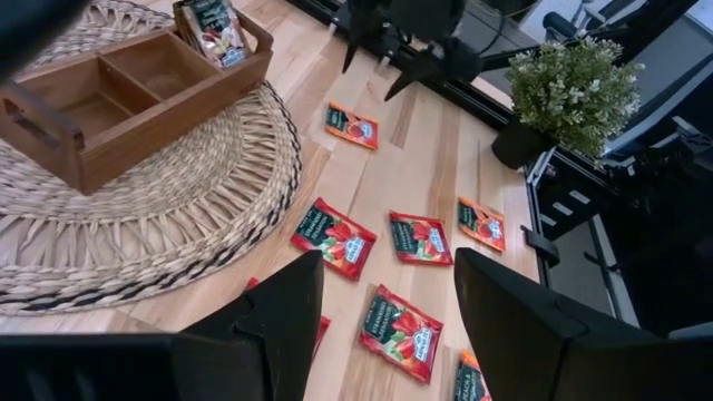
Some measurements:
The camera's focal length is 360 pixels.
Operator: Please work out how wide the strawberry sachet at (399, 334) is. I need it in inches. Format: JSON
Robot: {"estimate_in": 3.0}
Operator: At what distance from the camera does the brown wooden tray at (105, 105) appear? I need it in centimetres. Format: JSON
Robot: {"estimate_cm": 31.6}
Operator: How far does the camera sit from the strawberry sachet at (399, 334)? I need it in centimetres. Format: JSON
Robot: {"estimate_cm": 32.9}
